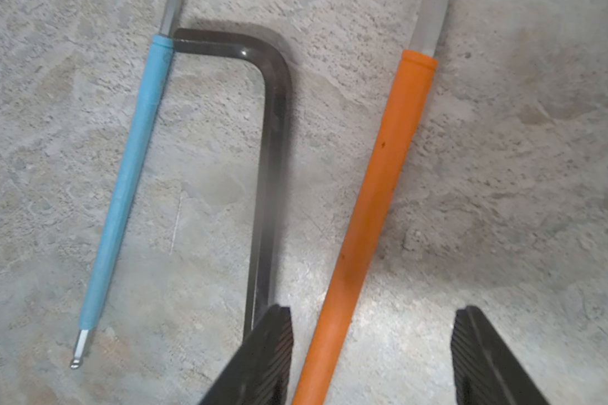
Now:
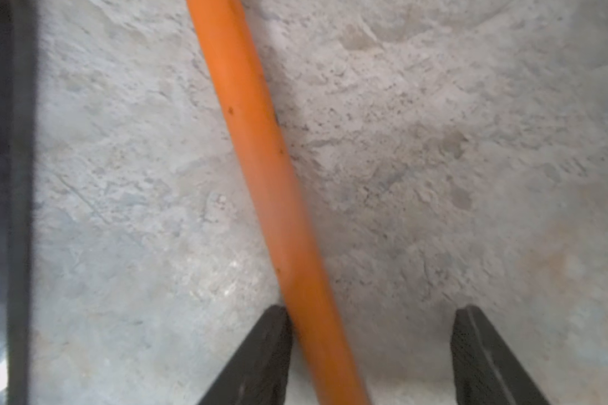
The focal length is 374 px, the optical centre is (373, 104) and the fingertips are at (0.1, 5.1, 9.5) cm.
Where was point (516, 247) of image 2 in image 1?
out of view
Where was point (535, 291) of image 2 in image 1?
out of view
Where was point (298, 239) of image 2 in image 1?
[476, 270]
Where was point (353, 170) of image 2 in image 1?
[524, 218]
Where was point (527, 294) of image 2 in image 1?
out of view
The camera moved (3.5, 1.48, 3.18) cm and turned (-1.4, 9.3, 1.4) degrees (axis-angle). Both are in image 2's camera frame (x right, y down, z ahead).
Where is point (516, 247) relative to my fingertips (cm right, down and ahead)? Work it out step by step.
Same point in image 1: out of view, so can't triangulate
Depth by eye ≈ 9.8 cm
Right of the camera ≈ 3.8 cm
Down from the camera ≈ 3.5 cm
Offset = (right, down, depth) - fingertips = (3.8, 3.5, 9.8) - (0.1, 5.1, 9.5) = (3.7, -1.6, 0.3) cm
Is that point where the fingertips would close? maybe
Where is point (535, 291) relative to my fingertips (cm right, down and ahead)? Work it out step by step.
Same point in image 1: out of view, so can't triangulate
Depth by eye ≈ 9.9 cm
Right of the camera ≈ 4.3 cm
Down from the camera ≈ 4.6 cm
Offset = (right, down, depth) - fingertips = (4.3, 4.6, 9.9) - (0.1, 5.1, 9.5) = (4.2, -0.5, 0.4) cm
Is that point where the fingertips would close? maybe
